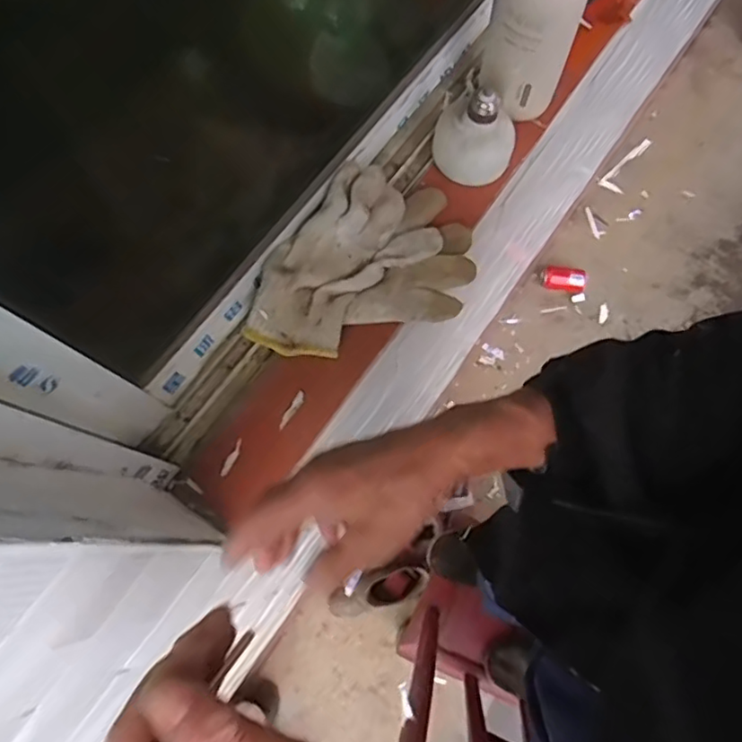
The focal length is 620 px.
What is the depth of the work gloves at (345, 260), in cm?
56.6
